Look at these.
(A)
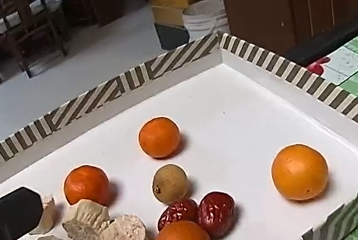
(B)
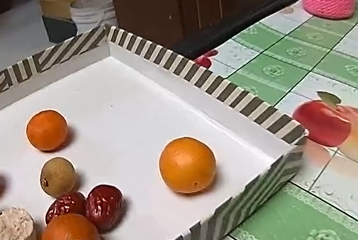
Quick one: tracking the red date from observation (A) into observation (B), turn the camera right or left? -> left
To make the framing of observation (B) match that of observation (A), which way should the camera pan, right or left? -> left
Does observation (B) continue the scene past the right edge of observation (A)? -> yes
